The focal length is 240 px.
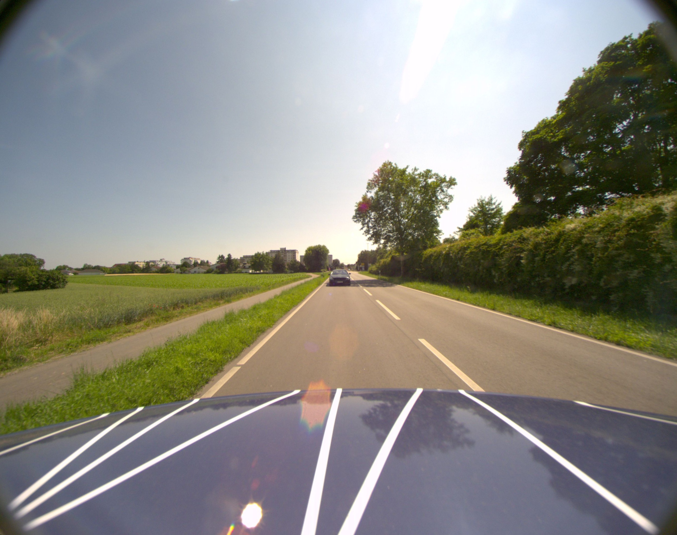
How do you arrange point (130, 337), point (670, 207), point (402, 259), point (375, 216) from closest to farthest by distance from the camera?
point (670, 207), point (130, 337), point (402, 259), point (375, 216)

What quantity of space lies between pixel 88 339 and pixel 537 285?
53.0 feet

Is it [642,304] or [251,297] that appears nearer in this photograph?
[642,304]

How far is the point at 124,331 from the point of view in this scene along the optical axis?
30.1 ft

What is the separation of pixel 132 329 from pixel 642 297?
16151mm

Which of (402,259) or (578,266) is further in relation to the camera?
(402,259)

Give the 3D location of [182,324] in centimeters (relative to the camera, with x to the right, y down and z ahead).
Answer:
(-682, 236, 1029)

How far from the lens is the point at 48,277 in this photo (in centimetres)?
3666

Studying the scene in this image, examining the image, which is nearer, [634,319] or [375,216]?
[634,319]

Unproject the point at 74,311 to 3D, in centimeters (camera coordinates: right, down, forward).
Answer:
(-1346, 210, 1207)

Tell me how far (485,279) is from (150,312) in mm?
16676

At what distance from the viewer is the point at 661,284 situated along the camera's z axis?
5.50 meters

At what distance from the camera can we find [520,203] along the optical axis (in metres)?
15.5

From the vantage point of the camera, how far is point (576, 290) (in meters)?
7.67

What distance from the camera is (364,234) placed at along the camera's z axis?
3010 cm

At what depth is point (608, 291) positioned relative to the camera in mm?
6799

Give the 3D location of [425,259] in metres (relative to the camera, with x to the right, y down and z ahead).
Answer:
(7.59, -0.98, 21.04)

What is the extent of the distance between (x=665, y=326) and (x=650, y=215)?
2.73 meters

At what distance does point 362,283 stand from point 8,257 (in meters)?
81.1

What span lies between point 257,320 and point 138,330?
6.10 meters

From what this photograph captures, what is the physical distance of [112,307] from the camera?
12.6 m

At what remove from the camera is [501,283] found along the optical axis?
36.8 feet

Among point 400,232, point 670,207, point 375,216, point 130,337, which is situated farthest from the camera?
point 375,216
